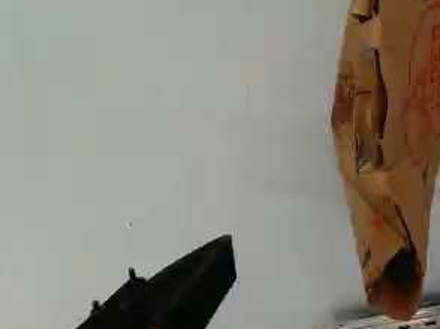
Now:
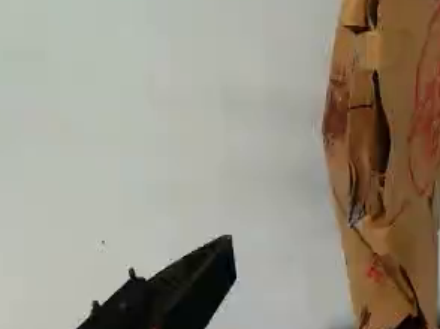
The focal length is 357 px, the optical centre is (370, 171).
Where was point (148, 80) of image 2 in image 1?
[180, 76]
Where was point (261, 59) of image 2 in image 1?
[279, 58]
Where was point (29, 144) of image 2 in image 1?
[70, 133]
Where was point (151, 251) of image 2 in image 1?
[174, 233]
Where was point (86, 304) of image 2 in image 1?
[110, 284]
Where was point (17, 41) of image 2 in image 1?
[66, 41]
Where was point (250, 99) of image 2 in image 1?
[269, 94]
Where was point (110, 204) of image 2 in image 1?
[139, 188]
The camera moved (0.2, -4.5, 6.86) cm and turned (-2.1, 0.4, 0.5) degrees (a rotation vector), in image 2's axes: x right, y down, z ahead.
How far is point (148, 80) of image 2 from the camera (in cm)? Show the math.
Same point in image 1: (180, 76)
Lens distortion: small
Without the rotation = (180, 76) rotated by (2.1, -0.4, -0.5) degrees = (174, 63)
Disparity in x = 174 - 148 = 26 px
Pixels from centre = 174 - 370 = -196 px
Depth = (focal length * move right - pixels from centre * move ahead) / disparity = (357 * 0.2 - (-196) * 6.86) / 26 = (71.4 - (-1344.56)) / 26 = 1415.96 / 26 = 54.5 cm
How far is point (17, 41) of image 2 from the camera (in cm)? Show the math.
Same point in image 1: (66, 41)
Lens distortion: too large to triangulate
Depth: about 52.1 cm
